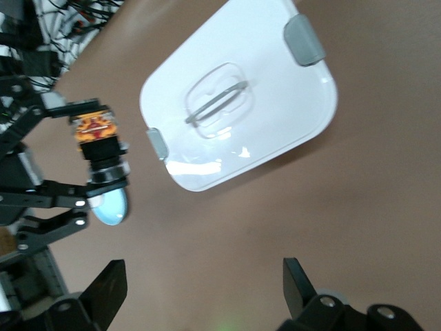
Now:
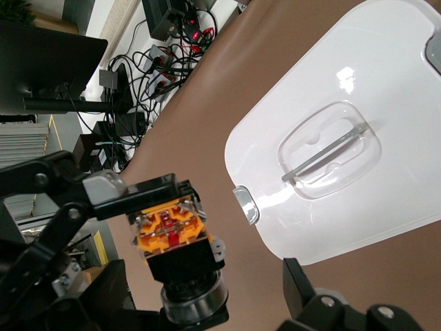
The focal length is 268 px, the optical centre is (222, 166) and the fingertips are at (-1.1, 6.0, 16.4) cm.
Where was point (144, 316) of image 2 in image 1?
[75, 187]
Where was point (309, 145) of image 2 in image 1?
[207, 96]
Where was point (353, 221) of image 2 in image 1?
[234, 155]
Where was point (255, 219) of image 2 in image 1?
[165, 156]
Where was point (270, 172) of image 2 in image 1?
[177, 116]
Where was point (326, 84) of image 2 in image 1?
[220, 48]
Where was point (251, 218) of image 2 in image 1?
[162, 156]
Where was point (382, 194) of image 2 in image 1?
[252, 135]
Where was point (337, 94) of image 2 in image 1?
[228, 57]
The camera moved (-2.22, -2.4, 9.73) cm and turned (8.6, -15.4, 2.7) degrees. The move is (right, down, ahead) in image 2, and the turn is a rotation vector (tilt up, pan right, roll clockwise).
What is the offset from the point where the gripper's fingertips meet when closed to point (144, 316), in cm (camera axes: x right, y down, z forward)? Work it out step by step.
Match in image 1: (75, 187)
Lens distortion: small
With the camera's turn undone = (75, 187) rotated by (-8.6, 15.4, -2.7) degrees = (158, 229)
Parallax in y = 229 - 316 = -87 px
Pixels from centre = 229 - 166 = 63 px
Depth = (focal length · move down - pixels from centre · move ahead) / parallax = (268 · (-2.4) - 63 · 9.73) / (-87) = (-643.2 - 612.99) / (-87) = -1256.19 / (-87) = 14.4 cm
Right of the camera = (x - centre x) · depth / focal length = (144 - 222) · 14.4 / 268 = -4.2 cm
Down from the camera = (y - centre y) · depth / focal length = (316 - 166) · 14.4 / 268 = 8.1 cm
Offset = (right, down, depth) - fingertips = (-4.2, 8.1, 14.4) - (-1.1, 6.0, 16.4) = (-3.1, 2.1, -2.0) cm
Is that point where the fingertips would close? no
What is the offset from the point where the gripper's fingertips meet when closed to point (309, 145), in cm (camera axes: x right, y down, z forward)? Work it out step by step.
Match in image 1: (207, 96)
Lens distortion: small
With the camera's turn undone = (207, 96) rotated by (-8.6, 15.4, -2.7) degrees = (277, 136)
Parallax in x = 277 - 309 = -32 px
Pixels from centre = 277 - 222 = 55 px
Depth = (focal length · move right - pixels from centre · move ahead) / parallax = (268 · (-2.22) - 55 · 9.73) / (-32) = (-594.96 - 535.15) / (-32) = -1130.11 / (-32) = 35.3 cm
Right of the camera = (x - centre x) · depth / focal length = (309 - 222) · 35.3 / 268 = 11.5 cm
Down from the camera = (y - centre y) · depth / focal length = (145 - 166) · 35.3 / 268 = -2.8 cm
Offset = (right, down, depth) - fingertips = (11.5, -2.8, 35.3) - (-1.1, 6.0, 16.4) = (12.6, -8.8, 18.9) cm
Is that point where the fingertips would close? no
